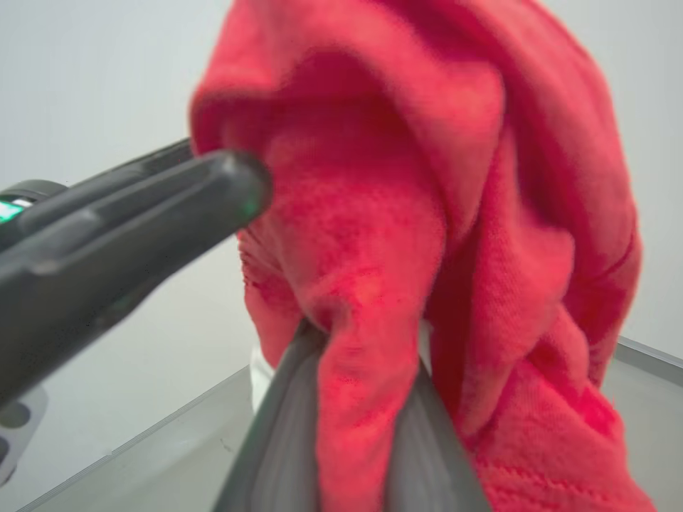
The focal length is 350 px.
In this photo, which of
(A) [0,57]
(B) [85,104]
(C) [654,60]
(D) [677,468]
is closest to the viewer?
(A) [0,57]

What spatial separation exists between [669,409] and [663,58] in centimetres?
62.0

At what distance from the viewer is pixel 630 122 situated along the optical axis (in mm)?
567

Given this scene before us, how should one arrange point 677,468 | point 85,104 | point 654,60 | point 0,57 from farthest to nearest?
point 677,468
point 654,60
point 85,104
point 0,57

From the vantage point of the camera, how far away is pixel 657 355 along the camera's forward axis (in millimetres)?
672

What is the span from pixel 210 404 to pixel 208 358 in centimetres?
10.0

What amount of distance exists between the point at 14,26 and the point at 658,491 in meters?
1.12

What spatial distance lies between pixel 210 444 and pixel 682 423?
860mm

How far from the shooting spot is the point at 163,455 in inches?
23.30

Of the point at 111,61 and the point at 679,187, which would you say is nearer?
the point at 111,61

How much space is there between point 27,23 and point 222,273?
0.45 m

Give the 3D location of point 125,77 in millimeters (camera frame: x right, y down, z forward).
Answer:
(-302, -250, 475)

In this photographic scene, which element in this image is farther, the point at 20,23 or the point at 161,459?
the point at 161,459

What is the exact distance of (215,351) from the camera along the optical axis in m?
0.73

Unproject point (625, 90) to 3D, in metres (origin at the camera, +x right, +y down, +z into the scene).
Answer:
(0.464, -0.271, 0.556)

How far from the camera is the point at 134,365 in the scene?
61.8 cm

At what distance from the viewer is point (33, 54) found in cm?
40.0

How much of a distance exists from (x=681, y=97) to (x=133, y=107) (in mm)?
825

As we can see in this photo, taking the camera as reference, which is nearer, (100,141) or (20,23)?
(20,23)

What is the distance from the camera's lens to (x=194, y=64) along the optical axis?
53.1cm

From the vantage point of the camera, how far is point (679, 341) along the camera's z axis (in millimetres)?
635

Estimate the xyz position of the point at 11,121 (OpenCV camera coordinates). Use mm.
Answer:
(-402, -165, 403)

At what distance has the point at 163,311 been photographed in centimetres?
62.2
